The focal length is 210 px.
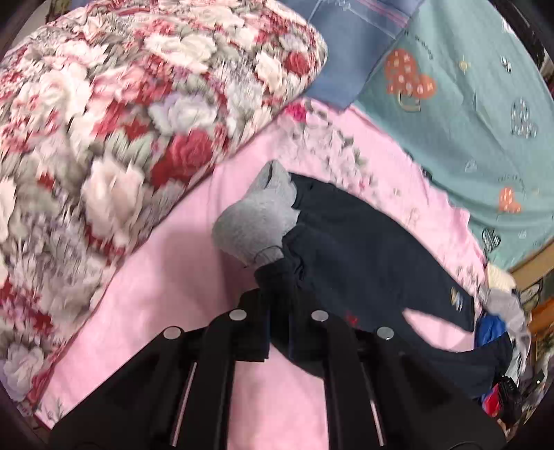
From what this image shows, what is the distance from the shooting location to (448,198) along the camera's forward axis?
0.54 m

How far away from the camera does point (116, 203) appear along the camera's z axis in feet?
0.41

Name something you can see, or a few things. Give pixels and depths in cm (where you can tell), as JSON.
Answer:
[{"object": "pink sheet", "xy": [180, 277], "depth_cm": 19.2}, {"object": "dark navy pants", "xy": [364, 242]}, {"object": "teal heart-print sheet", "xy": [467, 97]}, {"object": "rose-patterned quilt", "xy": [114, 131], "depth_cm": 11.7}]

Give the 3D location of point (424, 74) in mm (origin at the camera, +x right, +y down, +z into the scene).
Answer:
(382, -376, 352)

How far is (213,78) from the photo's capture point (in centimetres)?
19.4

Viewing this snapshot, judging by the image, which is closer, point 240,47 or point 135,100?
point 135,100

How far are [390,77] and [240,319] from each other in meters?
0.63

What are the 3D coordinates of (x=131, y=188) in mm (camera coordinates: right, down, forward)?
(-112, -24, 135)

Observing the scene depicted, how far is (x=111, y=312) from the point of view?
0.14 m

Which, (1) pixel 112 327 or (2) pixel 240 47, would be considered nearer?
(1) pixel 112 327

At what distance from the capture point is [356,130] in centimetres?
46.0

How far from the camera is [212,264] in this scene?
213mm

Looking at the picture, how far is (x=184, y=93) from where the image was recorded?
167 mm

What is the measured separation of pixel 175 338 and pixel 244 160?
0.27 meters

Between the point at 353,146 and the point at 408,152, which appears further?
the point at 408,152

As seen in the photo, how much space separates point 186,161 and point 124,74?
117mm

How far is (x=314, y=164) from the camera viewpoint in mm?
359

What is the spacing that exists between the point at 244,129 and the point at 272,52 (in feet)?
0.51
